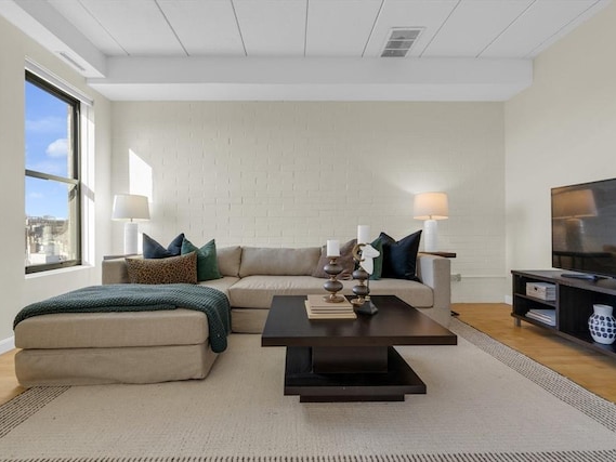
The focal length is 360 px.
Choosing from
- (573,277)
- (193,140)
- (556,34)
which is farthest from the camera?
(193,140)

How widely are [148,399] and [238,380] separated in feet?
1.60

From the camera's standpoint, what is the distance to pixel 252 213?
4.18 m

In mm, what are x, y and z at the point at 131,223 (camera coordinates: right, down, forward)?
(-1928, -83, 3859)

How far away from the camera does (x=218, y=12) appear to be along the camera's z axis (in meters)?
2.97

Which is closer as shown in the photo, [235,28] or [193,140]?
[235,28]

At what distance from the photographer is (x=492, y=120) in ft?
14.1

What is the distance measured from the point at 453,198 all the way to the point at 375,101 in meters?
1.48

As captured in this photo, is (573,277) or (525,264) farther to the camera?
(525,264)

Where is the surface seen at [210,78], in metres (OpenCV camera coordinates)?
(-1.01, -1.57, 3.66)

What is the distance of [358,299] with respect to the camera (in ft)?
7.31

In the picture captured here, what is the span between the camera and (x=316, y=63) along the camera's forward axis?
3709mm

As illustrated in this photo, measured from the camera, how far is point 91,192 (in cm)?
384

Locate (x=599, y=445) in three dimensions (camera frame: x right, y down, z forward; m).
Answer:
(1.19, 0.87, 1.48)

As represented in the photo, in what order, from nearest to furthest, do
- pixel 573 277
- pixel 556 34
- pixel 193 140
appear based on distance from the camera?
pixel 573 277
pixel 556 34
pixel 193 140

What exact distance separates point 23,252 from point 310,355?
98.3 inches

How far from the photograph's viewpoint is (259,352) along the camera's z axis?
8.39 feet

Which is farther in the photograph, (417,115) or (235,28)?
(417,115)

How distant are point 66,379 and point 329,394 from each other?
1510 mm

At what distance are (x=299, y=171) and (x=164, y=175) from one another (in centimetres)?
158

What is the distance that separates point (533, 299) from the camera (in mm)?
3031

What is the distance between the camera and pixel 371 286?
303 cm

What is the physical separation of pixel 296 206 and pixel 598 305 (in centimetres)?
285
